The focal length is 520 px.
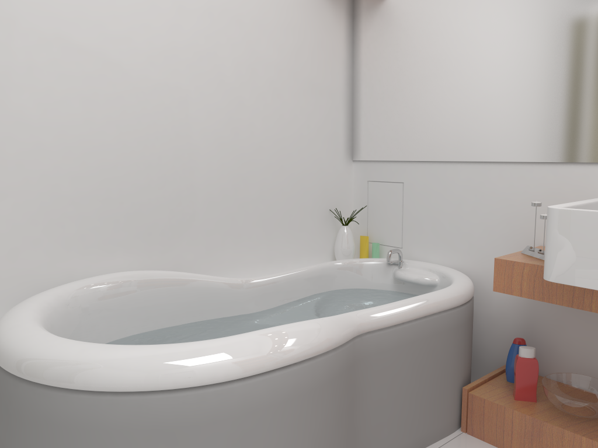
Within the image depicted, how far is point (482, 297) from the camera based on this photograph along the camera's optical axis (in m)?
2.30

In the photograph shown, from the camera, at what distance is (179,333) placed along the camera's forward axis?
1.91 metres

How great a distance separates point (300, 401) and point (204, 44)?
1.53 meters

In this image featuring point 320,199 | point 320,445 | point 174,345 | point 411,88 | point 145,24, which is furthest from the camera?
point 320,199

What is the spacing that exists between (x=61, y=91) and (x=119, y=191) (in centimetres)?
41

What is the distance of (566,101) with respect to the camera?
195cm

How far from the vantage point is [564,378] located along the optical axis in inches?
76.6

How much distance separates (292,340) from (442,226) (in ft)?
4.47

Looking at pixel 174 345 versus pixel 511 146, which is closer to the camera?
pixel 174 345

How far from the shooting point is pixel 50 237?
185 cm

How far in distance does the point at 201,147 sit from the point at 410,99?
1025 mm

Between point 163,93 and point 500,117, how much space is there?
1.38 m

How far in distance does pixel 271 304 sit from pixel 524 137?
1236mm

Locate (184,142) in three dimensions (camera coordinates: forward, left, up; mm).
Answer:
(2151, 474, 338)

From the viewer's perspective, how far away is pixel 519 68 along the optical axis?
2070 mm

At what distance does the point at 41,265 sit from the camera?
1835mm

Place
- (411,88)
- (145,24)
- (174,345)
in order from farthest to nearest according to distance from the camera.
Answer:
(411,88) → (145,24) → (174,345)

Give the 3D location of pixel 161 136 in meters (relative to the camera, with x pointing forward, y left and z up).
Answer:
(2.08, 0.55, 0.35)

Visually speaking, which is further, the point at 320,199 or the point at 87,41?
the point at 320,199

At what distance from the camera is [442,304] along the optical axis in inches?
74.4

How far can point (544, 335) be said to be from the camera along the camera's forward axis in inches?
82.9

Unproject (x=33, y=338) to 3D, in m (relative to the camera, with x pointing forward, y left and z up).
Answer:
(1.24, 0.64, -0.27)

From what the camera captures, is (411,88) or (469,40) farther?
(411,88)
